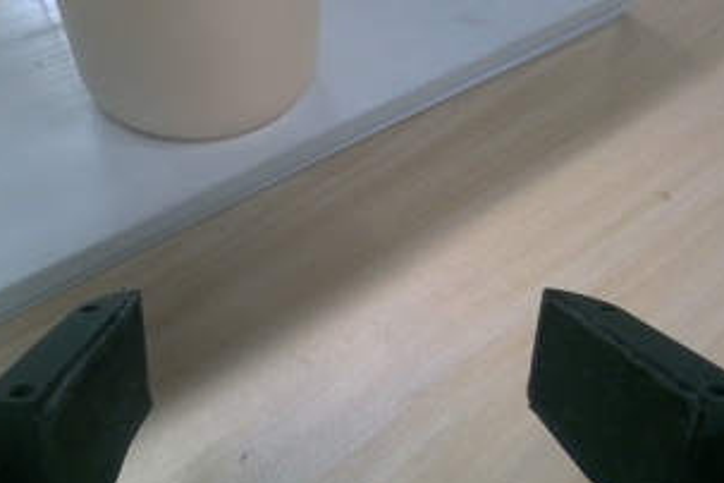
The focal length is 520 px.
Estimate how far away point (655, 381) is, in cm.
6.9
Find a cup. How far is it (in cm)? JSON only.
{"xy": [192, 60], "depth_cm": 15.3}
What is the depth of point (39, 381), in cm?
6.9
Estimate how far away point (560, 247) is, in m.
0.174
